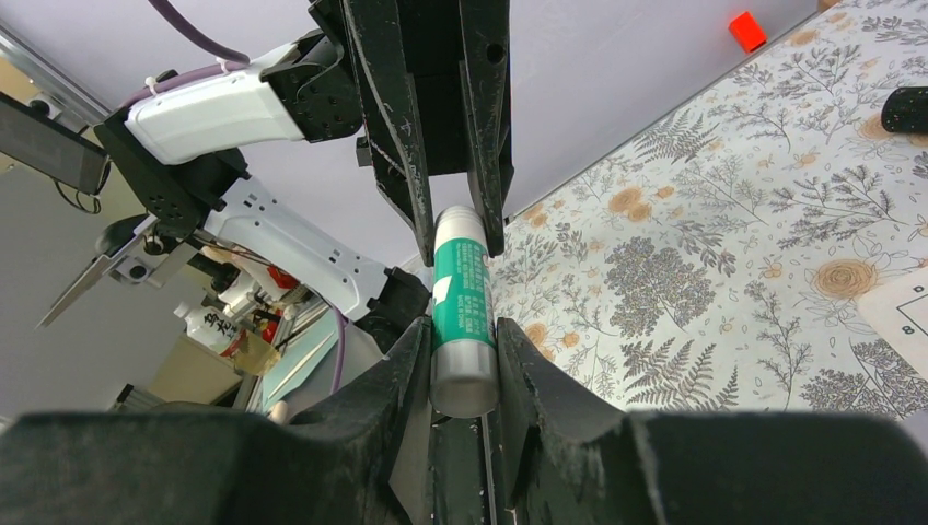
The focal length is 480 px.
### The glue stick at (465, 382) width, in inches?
roughly 0.7 in

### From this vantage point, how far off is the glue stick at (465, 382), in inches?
roughly 4.8 in

